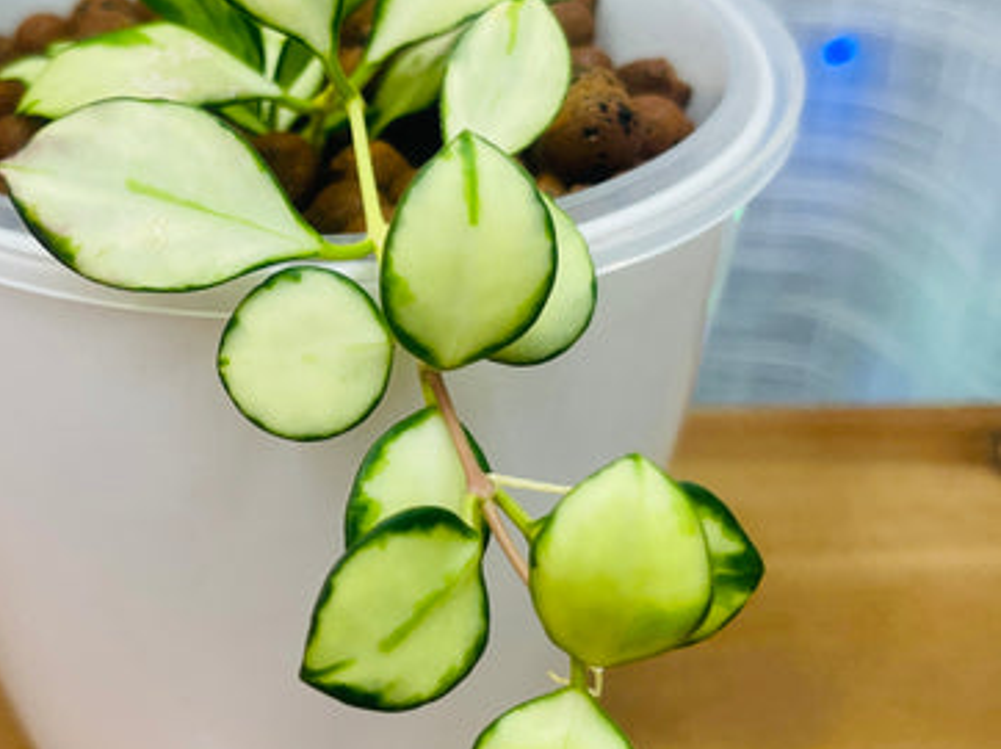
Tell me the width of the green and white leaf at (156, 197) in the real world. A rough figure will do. 2 cm
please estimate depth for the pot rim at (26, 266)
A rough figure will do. 25 cm
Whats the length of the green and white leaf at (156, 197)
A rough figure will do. 4 cm
